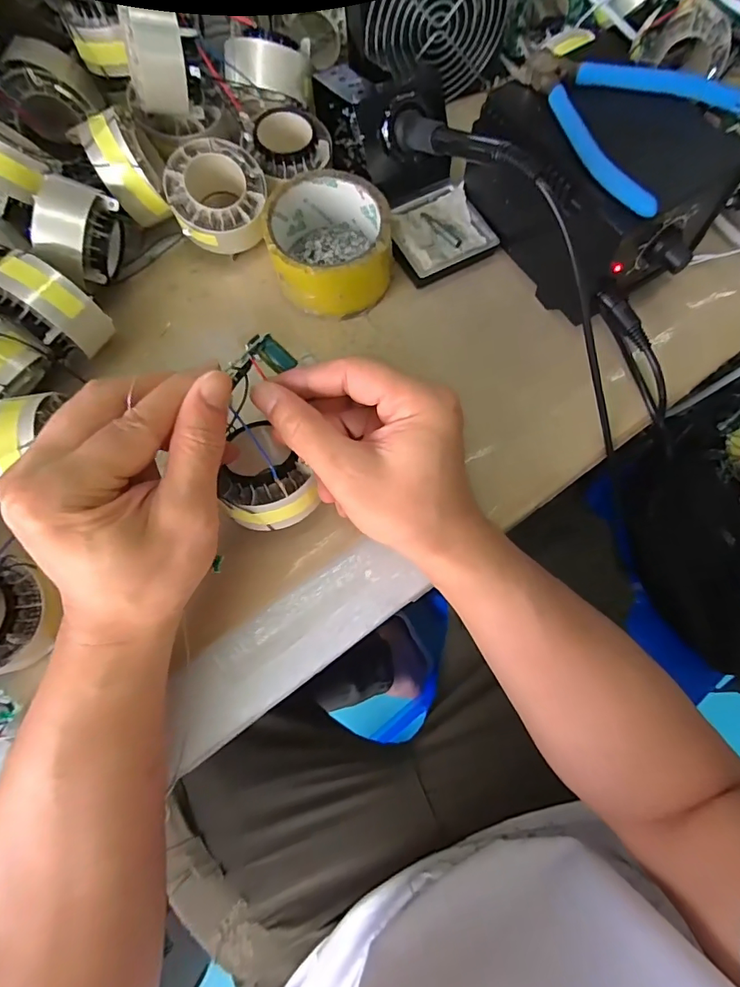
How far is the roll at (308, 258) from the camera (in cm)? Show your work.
Edges: (327, 169), (327, 317)
True size ≈ 10.5 cm
Size in pixels = 317 - 169 = 148 px
Focal length ≈ 470 px
Distance from the camera = focal length × true size / size in pixels = 470 × 10.5 / 148 = 33.3 cm
